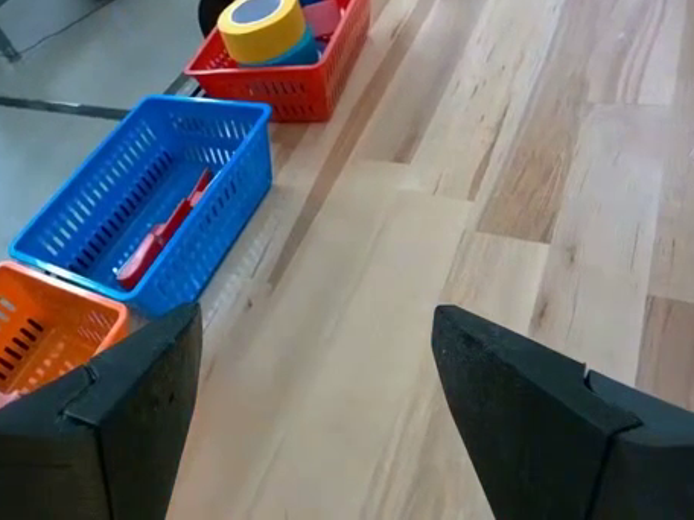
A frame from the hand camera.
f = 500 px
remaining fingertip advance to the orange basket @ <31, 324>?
Still 180 mm.
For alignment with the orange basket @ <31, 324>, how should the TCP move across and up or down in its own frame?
Go 166 mm left and 95 mm down.
